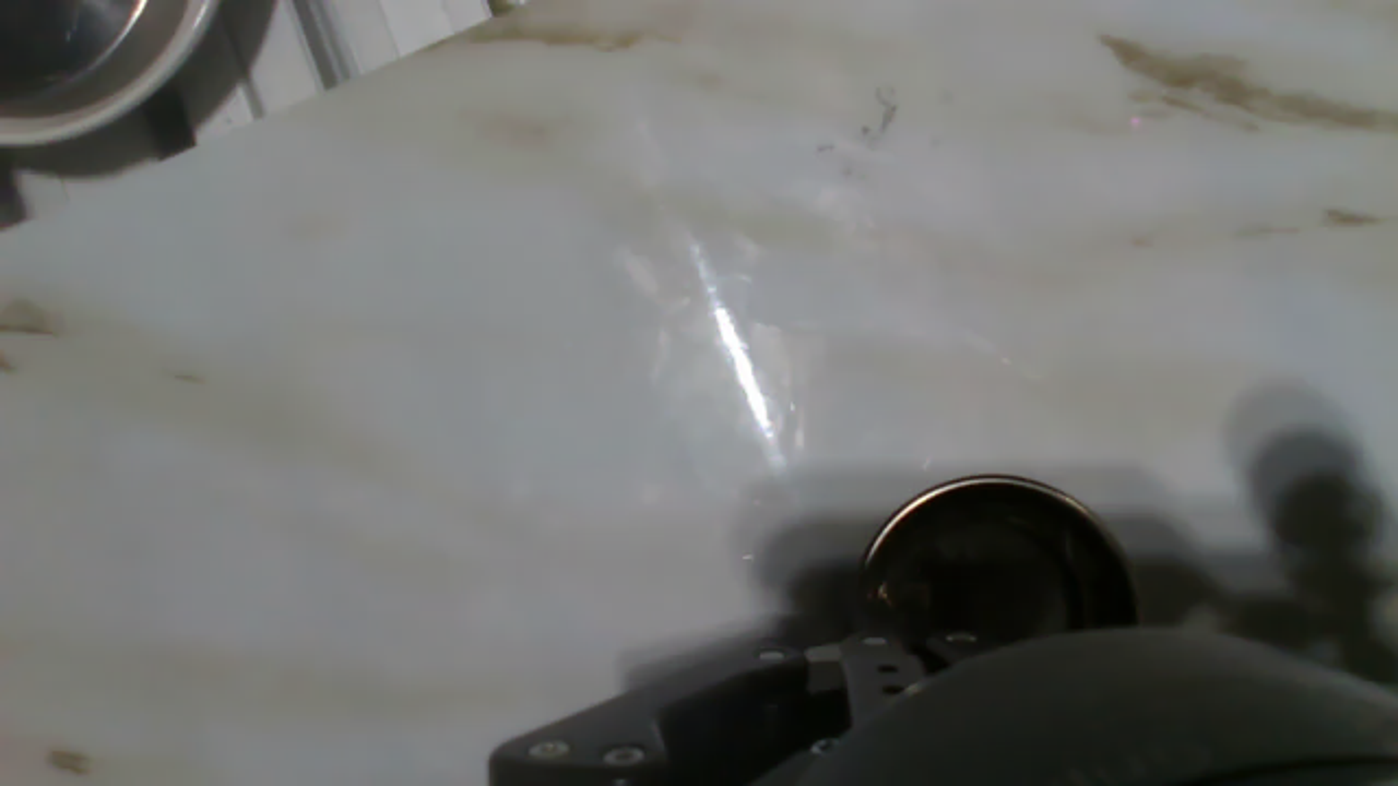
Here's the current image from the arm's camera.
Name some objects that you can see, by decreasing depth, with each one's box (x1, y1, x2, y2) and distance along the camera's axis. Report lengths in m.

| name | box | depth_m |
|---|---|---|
| stainless steel bowl | [0, 0, 218, 146] | 0.231 |
| stainless steel bowl | [858, 476, 1138, 646] | 0.209 |

